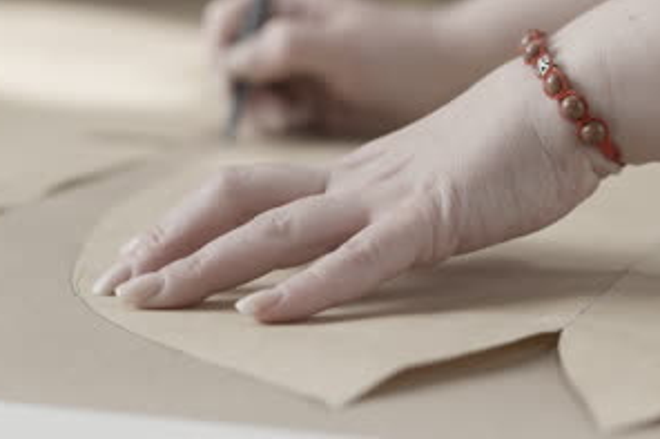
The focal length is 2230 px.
What's the 3D distance the beaded bracelet at (567, 96) to the spot at (489, 114) in millimetres? Format: JSON
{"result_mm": 28}

distance from camera to the beaded bracelet in millimetres? Format: JSON
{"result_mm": 787}

what is distance of the spot at (290, 299) to the camera
(Unit: millimetres) Format: JSON
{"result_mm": 760}

Report the depth value at the spot at (197, 279). (Unit: millimetres) Format: JSON
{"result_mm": 777}

